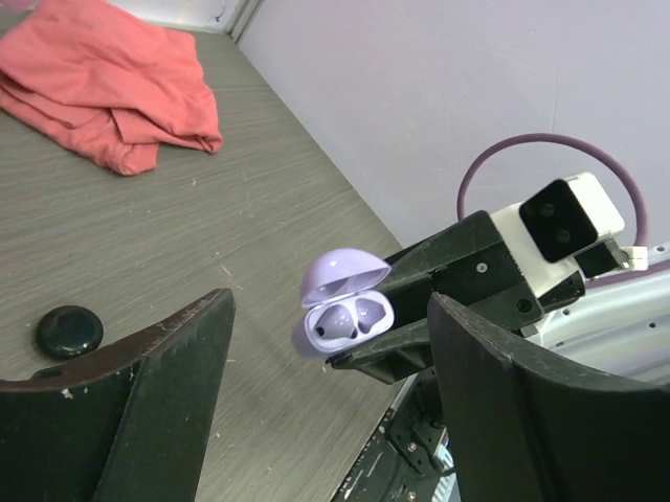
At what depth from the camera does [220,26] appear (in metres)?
0.826

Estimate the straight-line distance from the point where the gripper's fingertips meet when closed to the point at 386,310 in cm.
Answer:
4.9

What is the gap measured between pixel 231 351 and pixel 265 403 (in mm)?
65

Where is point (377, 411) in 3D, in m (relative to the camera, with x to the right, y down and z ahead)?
(0.054, 0.202, 0.521)

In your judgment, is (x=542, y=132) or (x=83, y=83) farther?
(x=542, y=132)

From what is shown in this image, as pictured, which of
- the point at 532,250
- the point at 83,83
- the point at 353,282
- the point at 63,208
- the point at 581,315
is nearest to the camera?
the point at 353,282

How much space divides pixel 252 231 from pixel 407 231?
1.175ft

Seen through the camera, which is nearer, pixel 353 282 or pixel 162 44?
pixel 353 282

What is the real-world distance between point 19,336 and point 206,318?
1.009ft

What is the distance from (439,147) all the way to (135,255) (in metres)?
0.536

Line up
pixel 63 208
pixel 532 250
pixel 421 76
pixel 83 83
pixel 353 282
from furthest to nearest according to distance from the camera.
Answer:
pixel 421 76 → pixel 83 83 → pixel 63 208 → pixel 532 250 → pixel 353 282

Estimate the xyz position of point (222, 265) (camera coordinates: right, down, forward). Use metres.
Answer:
(-0.136, 0.015, 0.497)

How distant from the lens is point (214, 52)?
0.757 m

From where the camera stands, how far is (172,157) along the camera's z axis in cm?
54.3

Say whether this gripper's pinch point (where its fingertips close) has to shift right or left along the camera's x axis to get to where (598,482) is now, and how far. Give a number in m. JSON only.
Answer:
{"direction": "right", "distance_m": 0.040}

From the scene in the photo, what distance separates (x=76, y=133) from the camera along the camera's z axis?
452 millimetres

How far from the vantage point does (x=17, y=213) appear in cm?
37.9

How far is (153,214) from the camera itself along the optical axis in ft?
1.556

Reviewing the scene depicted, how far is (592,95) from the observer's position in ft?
1.993

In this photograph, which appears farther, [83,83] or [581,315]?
[83,83]

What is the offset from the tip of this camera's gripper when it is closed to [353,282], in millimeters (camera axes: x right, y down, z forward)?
(10, -4, 24)

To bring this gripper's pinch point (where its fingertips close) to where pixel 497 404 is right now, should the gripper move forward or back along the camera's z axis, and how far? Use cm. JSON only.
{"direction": "back", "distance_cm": 6.4}

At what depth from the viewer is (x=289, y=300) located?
533 mm

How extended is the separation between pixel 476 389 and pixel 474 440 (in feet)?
0.043

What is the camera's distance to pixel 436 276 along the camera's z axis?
247 mm

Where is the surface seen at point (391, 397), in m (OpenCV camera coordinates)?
(0.075, 0.195, 0.550)

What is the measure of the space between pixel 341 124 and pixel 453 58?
0.787ft
